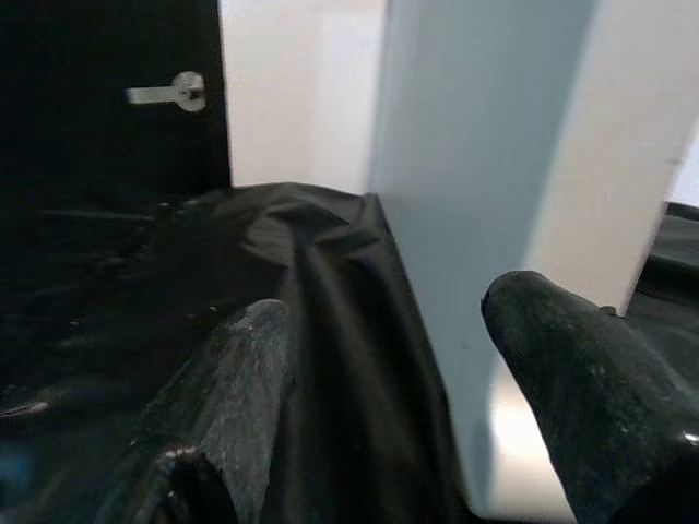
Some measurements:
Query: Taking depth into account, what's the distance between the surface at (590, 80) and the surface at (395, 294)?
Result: It's about 25cm.
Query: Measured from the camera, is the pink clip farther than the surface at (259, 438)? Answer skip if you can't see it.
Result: skip
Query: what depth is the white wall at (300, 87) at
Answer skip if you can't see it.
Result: 67cm.
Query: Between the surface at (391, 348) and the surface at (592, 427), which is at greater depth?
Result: The surface at (391, 348), by depth.
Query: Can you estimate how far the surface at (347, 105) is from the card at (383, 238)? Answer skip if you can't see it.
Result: skip
